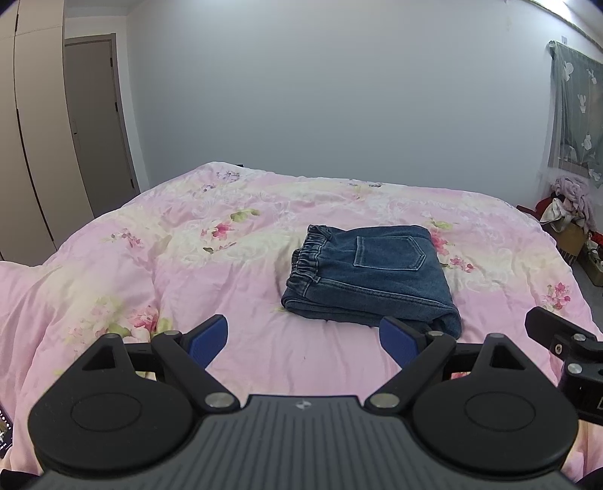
Question: Check whether the spot at (371, 125) lies at a greater depth than the pink floral bedspread seen at (189, 241). Answer in JSON.
Answer: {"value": true}

Question: Find the distance between the spot at (488, 91) and the camera. Report lengths in m. Answer in JSON.
Answer: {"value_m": 1.44}

Question: What is the distance between the camera and the spot at (518, 110)? Report lengths in m. Answer in JSON.
Answer: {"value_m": 1.40}

Question: What distance separates the spot at (201, 86) from the camera? Report lengths in m. Answer in JSON.
Answer: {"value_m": 2.09}

Question: Would you say the spot at (224, 271) lies more than 1 m from where the camera is? Answer in JSON.
Answer: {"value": false}

Question: Relative to the camera, is the spot at (487, 58) nearer than the spot at (488, 416)? Answer in JSON.
Answer: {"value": false}

Question: Please give distance of the spot at (201, 86) from the pink floral bedspread seen at (189, 241). Report lengths in m. Answer in JSON.
Answer: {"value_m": 2.08}

